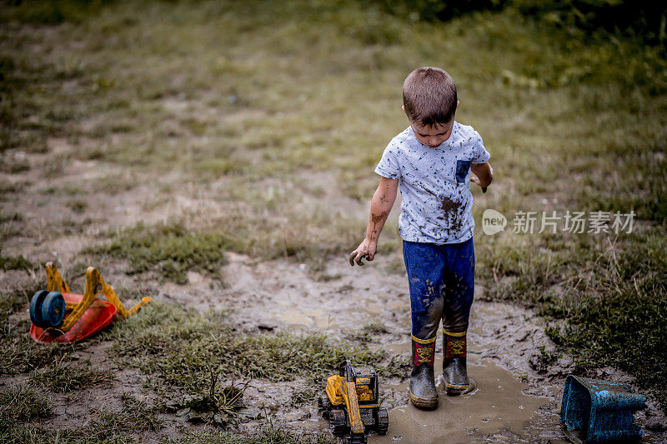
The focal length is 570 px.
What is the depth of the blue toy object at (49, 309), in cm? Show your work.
Edge pixels: (45, 290), (45, 329)
Actual span ≈ 25.5 cm
Span in pixels = 329 - 290 = 39 px
Distance = focal length * actual span / span in pixels = 570 * 25.5 / 39 = 372.7 cm
